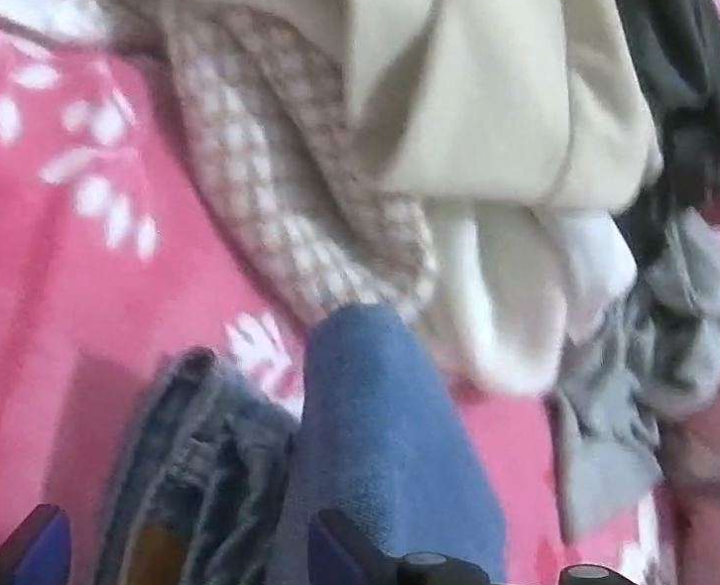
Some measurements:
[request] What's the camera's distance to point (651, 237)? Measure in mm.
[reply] about 416 mm
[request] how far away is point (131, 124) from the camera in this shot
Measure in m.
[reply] about 0.269 m
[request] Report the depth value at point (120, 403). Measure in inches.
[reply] about 8.8 in
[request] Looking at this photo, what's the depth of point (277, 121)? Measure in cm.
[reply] about 30.4 cm
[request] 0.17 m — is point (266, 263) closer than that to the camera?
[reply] no
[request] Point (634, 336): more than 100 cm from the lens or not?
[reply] no
